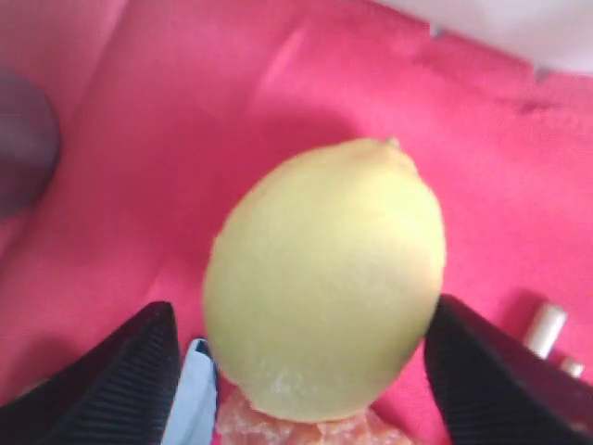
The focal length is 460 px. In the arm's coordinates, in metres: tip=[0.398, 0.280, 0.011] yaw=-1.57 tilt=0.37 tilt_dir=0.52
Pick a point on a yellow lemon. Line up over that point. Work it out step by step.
Yellow lemon: at (324, 279)
Where the gripper would land: (301, 332)
Offset right in the picture: about 0.008 m
Offset up in the picture: about 0.019 m
Picture right, in the arm's axes = (cos(yaw), sin(yaw)) = (cos(-1.57), sin(-1.57)) = (0.001, -1.000)
Picture up, in the arm's axes = (-sin(yaw), cos(yaw)) = (1.000, 0.001)
Move = offset right * picture right + offset up * picture up = 0.008 * (0.001, -1.000) + 0.019 * (1.000, 0.001) = (0.019, -0.008) m
New position = tip + move = (0.398, 0.280) + (0.019, -0.008) = (0.417, 0.272) m
Length of the move = sqrt(0.019^2 + (-0.008)^2) = 0.021 m
Lined up before the move (within 0.02 m)? 0.021 >= 0.02, so no
